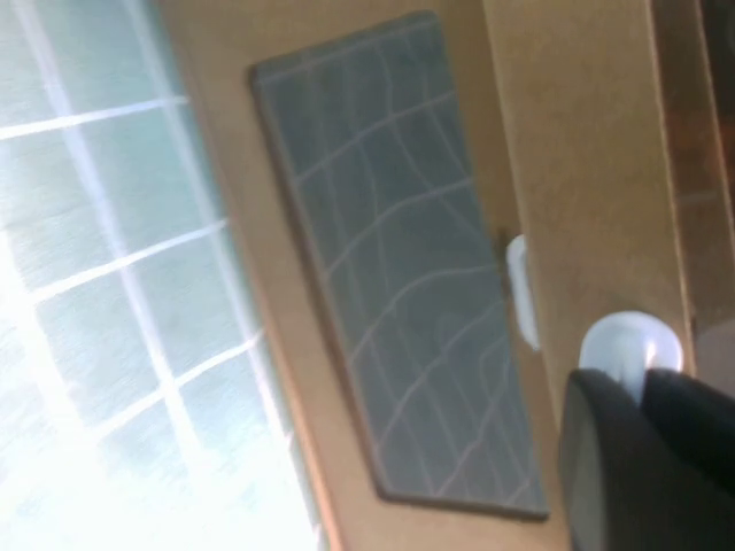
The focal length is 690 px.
Depth of the spot at x=22, y=287 from the viewer?
1. 214 millimeters 2. 55 millimeters 3. 422 millimeters 4. 108 millimeters
=> 1. 214 millimeters
For this image, determine the depth of the spot at x=670, y=484.
1. 78 millimeters 2. 148 millimeters
=> 1. 78 millimeters
The spot at x=44, y=134 is how far from the camera?
1. 44 millimeters 2. 223 millimeters 3. 130 millimeters 4. 76 millimeters
=> 2. 223 millimeters
The spot at x=159, y=131 farther than the spot at x=49, y=499 by?
1. 43 millimeters 2. 137 millimeters 3. 243 millimeters 4. 77 millimeters
=> 1. 43 millimeters
From the spot at x=159, y=131, how far is the spot at x=129, y=288?
1. 61 millimeters 2. 33 millimeters 3. 18 millimeters
=> 1. 61 millimeters
What's the camera depth reading for the spot at x=71, y=330?
1. 225 millimeters 2. 61 millimeters 3. 118 millimeters
=> 1. 225 millimeters
Between the spot at x=49, y=499 and the spot at x=44, y=134, what's the distance?
1. 220 millimeters 2. 115 millimeters 3. 420 millimeters
=> 2. 115 millimeters
